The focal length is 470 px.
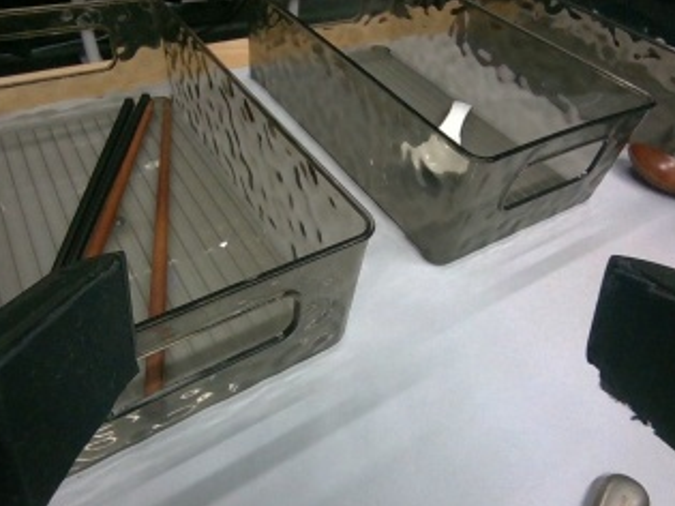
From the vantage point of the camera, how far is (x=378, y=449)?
0.198m

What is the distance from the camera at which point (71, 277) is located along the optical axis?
0.072m

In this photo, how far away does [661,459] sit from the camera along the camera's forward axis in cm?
21.2

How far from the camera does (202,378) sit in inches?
7.01

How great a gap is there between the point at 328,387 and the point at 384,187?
129mm

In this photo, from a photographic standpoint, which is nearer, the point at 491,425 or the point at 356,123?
the point at 491,425

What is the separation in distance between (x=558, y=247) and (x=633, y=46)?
0.187m

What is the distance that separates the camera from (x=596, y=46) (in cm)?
38.5

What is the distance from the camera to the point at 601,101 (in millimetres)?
312

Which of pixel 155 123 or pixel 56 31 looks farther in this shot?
pixel 155 123

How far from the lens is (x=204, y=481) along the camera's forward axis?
18.0 cm

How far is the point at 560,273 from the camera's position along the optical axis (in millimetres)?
285

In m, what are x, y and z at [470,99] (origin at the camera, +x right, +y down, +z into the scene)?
(0.113, -0.131, 0.402)

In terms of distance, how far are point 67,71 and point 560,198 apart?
34.3cm

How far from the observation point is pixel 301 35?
0.310 m

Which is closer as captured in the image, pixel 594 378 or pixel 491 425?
pixel 491 425

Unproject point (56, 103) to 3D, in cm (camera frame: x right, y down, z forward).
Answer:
(-20.0, -10.6, 32.1)

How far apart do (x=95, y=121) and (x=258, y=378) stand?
0.788ft

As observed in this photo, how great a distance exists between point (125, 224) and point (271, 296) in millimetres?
144

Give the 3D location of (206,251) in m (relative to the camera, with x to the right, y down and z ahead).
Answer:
(-0.074, -0.001, 0.259)

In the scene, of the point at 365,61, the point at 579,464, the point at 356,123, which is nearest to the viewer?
the point at 579,464

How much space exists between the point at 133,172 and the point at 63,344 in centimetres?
25.9

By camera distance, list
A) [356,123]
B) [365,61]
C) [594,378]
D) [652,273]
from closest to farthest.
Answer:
1. [652,273]
2. [594,378]
3. [356,123]
4. [365,61]
